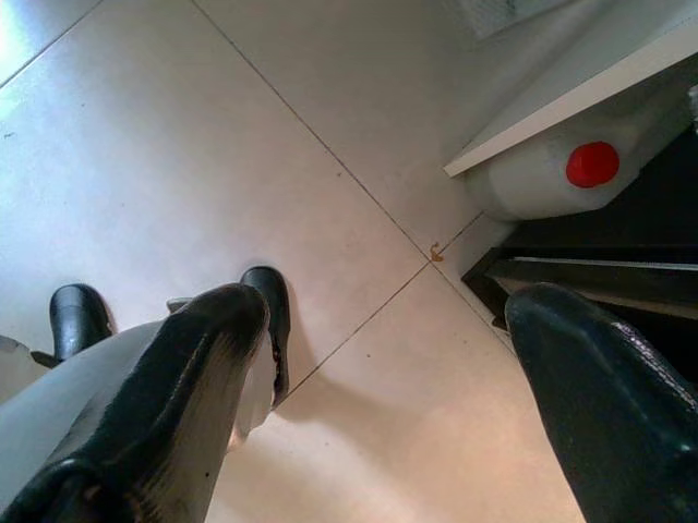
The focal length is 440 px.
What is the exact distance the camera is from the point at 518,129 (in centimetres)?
46.1

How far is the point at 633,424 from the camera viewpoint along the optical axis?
0.205 ft

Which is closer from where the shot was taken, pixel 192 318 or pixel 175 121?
pixel 192 318

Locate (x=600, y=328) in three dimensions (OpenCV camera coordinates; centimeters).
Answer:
(4.2, 1.2, 7.3)

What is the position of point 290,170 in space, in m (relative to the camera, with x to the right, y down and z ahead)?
(-0.082, -0.122, 0.627)

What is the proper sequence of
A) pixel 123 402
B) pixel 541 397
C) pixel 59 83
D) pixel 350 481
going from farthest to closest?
pixel 350 481
pixel 59 83
pixel 541 397
pixel 123 402

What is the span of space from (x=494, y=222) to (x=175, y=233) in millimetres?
466

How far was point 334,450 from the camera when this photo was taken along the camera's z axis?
2.170 feet

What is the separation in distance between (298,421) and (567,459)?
0.62 metres

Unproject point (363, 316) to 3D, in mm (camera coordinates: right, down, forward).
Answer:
(23, 89, 656)

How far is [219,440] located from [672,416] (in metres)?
0.07

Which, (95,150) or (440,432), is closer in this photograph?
(95,150)

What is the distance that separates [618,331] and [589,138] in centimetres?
43.1

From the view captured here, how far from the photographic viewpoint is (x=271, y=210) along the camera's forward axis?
62.9 cm

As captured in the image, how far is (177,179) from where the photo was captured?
0.61 m

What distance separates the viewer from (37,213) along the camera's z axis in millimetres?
599

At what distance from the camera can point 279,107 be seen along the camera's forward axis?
61.7 cm

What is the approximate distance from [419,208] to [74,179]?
48.2 cm

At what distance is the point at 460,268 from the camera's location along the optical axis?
2.186ft

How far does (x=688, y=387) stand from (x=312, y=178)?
1.941 feet

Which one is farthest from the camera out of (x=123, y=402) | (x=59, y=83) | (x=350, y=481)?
(x=350, y=481)

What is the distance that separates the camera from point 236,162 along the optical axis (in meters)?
0.62

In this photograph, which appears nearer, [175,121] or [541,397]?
[541,397]
